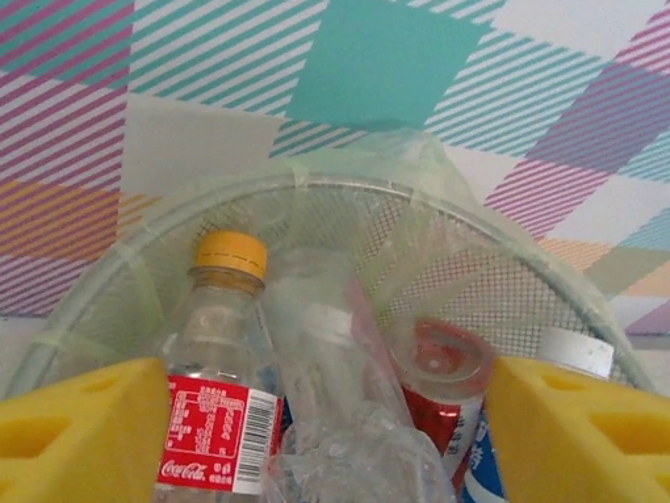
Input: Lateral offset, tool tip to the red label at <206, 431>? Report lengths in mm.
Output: 38 to the left
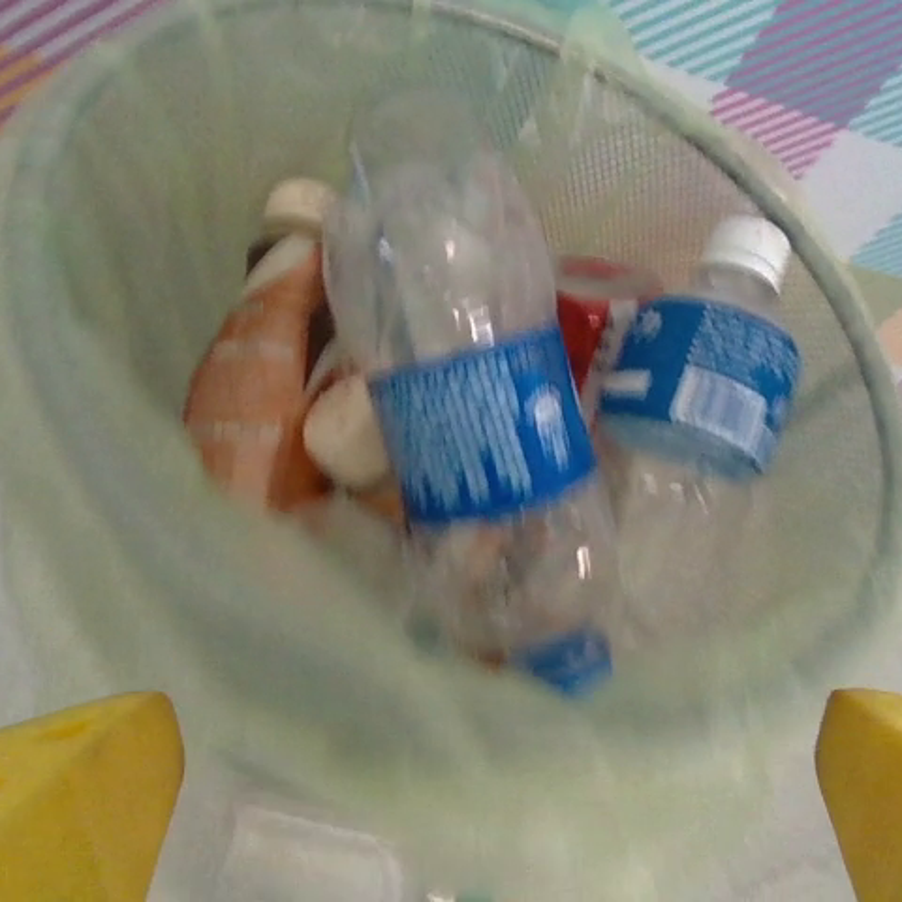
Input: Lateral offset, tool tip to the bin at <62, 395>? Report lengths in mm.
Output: 84 to the left
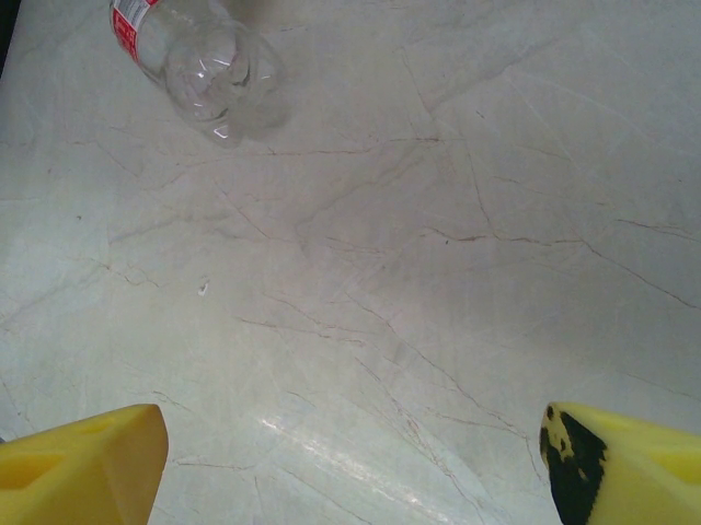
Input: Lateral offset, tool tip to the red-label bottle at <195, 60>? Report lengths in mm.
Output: 77 to the left
